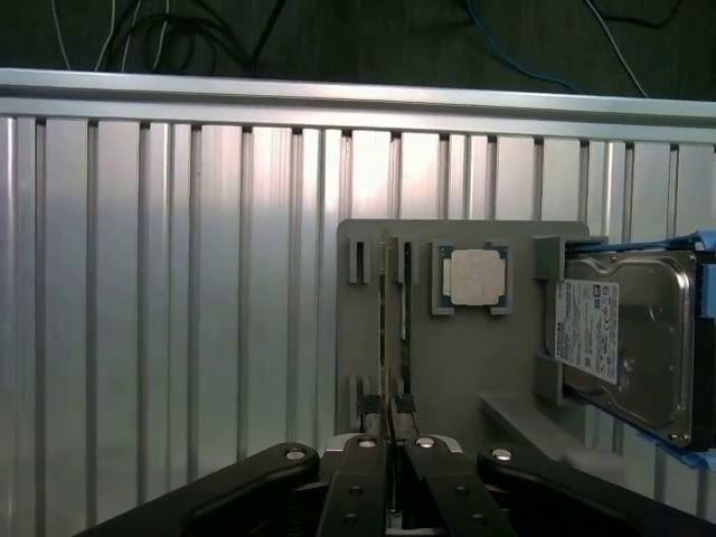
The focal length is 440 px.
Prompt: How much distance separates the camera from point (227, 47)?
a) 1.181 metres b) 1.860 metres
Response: a

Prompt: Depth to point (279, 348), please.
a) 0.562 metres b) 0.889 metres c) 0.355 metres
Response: c

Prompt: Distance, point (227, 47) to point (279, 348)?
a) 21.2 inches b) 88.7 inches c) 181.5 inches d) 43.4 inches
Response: d

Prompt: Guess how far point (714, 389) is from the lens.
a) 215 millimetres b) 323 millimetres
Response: a

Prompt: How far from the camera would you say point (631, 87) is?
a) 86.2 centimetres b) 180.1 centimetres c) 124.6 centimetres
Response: c

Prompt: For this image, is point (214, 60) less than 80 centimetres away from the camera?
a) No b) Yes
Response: a

